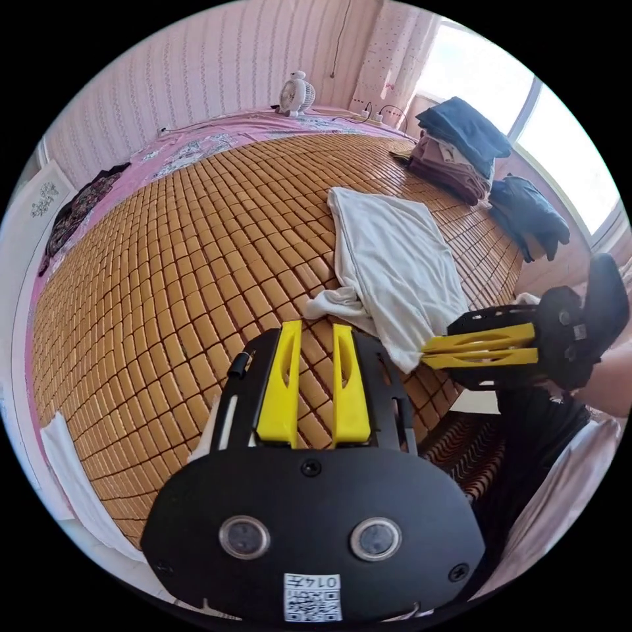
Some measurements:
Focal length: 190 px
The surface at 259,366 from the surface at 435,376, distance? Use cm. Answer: About 21.9 cm.
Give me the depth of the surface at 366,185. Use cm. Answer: About 34.0 cm.
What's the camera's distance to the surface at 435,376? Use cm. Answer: About 20.3 cm.
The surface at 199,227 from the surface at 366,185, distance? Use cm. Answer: About 35.1 cm.
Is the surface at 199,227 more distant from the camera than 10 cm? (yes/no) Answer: Yes.
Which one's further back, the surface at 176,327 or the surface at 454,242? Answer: The surface at 454,242.
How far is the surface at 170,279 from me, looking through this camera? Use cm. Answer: About 20.7 cm.
